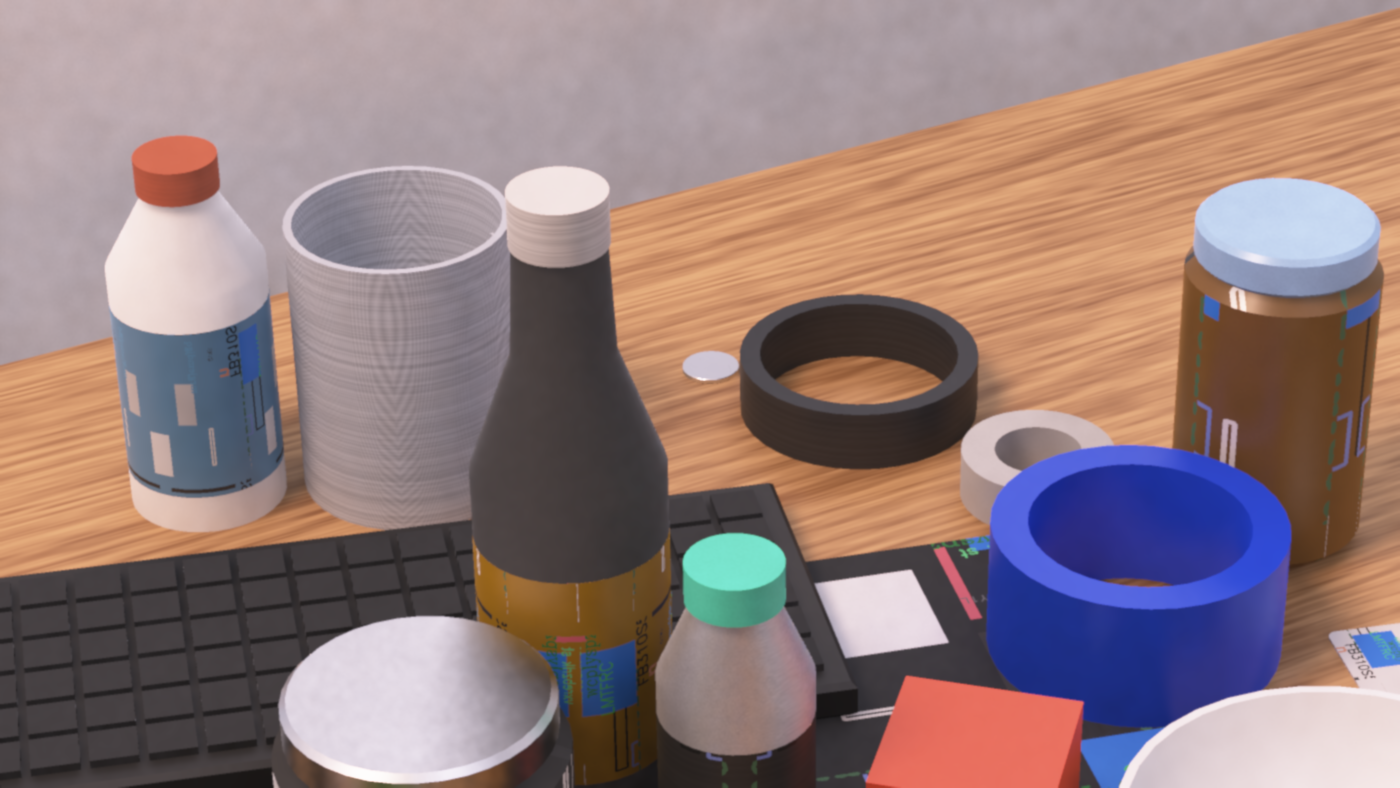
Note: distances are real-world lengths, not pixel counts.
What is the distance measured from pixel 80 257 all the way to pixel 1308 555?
1.871 feet

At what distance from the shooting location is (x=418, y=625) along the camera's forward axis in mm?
1026

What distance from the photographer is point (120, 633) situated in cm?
117.1

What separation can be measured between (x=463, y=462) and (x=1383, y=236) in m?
0.427

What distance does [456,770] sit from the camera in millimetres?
966

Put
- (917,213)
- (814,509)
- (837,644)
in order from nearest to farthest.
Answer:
(837,644)
(814,509)
(917,213)

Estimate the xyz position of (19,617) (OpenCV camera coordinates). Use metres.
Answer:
(-0.235, 0.077, 1.185)

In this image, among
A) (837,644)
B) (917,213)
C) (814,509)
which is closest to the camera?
(837,644)

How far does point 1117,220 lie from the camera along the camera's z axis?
1.452 metres

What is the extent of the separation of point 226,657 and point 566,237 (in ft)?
0.842

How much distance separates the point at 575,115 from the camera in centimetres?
158.0

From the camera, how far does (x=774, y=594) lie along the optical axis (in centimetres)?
99.6

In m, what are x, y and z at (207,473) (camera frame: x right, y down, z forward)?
(-0.179, 0.029, 1.244)

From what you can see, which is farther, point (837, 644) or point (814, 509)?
point (814, 509)

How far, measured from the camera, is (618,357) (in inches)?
39.79

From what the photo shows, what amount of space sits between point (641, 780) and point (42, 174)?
1.719 feet

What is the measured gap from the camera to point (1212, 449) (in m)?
1.204

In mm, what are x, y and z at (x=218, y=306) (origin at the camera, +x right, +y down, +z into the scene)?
(-170, -31, 1212)

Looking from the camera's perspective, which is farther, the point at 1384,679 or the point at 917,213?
the point at 917,213

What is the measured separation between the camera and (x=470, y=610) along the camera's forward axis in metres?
1.182

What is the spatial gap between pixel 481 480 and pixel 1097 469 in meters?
0.269

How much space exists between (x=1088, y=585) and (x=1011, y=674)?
0.168 feet
